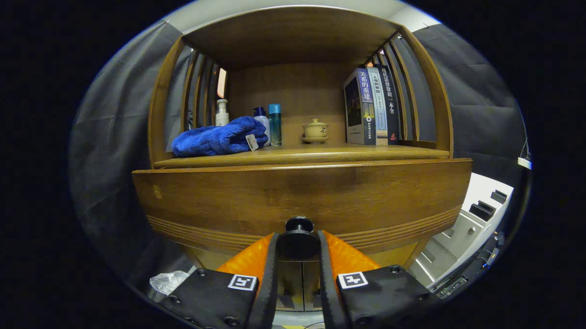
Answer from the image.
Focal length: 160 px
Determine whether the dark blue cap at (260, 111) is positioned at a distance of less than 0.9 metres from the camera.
Yep
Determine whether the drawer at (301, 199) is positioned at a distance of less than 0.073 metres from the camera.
Nope
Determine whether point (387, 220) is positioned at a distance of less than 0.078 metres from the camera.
Nope
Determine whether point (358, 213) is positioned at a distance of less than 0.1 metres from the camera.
Nope
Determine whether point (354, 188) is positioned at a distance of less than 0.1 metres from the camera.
Nope
